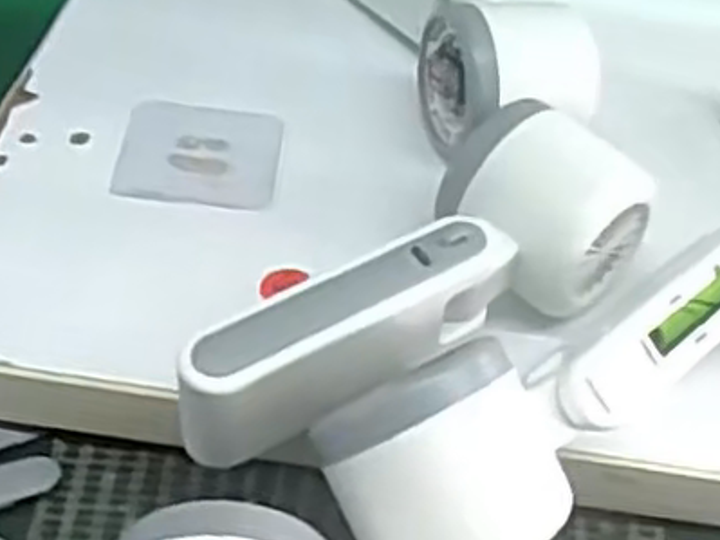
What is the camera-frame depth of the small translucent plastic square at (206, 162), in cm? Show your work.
Opposite edges: (120, 145), (278, 165)
Real span across the line of sight ≈ 5.9 cm
Span in pixels = sqrt((278 - 120)^2 + (165 - 145)^2) = 159 px
Focal length ≈ 1170 px
Depth = focal length * real span / span in pixels = 1170 * 5.9 / 159 = 43.4 cm
